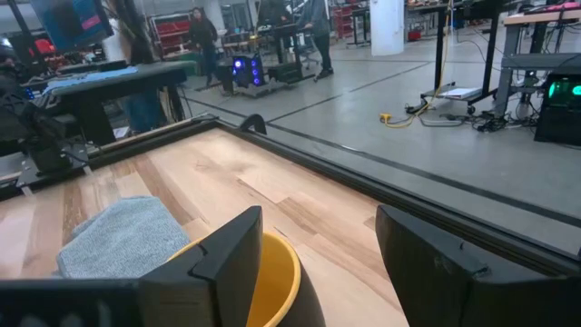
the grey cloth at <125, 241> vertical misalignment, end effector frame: down: 15 centimetres
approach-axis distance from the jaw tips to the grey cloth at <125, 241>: 20 centimetres
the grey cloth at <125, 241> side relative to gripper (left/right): left
